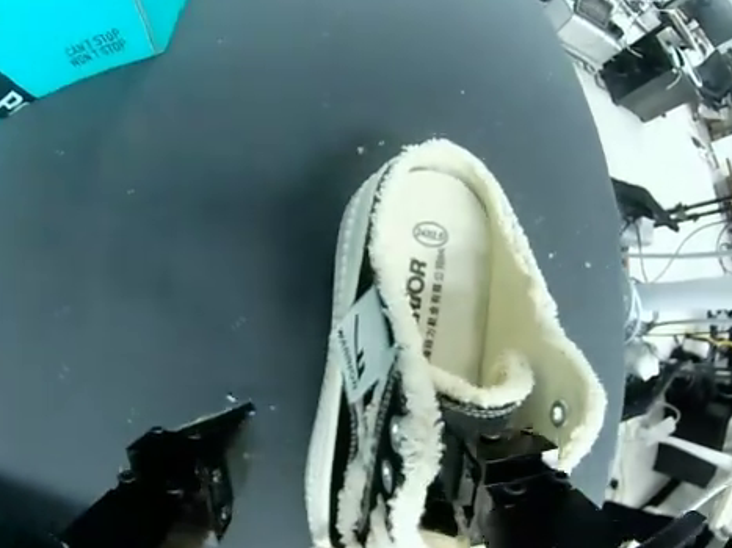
Question: Please report the distance between the lens and pixel <157, 423>. (in m) No need to be exact. Leave out the unit.
Answer: 0.14

Question: The insole seen at <434, 277> — depth, in m? No need to be exact. Leave out the unit.
Answer: 0.14

Question: what's the real distance pixel <157, 338> to pixel <428, 254>
(in m) No need to be exact. Leave out the unit.
Answer: 0.14

